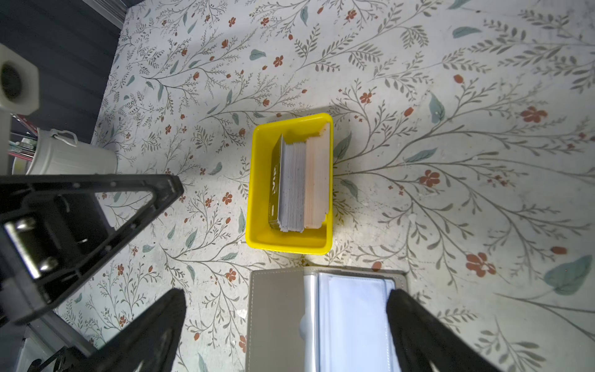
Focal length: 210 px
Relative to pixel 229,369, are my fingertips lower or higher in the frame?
higher

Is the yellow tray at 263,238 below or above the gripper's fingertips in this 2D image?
above

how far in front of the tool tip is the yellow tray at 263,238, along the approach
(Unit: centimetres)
12 centimetres

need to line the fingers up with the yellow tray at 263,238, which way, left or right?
left

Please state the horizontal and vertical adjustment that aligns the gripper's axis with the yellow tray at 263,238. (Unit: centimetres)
2 centimetres left, then 7 centimetres down

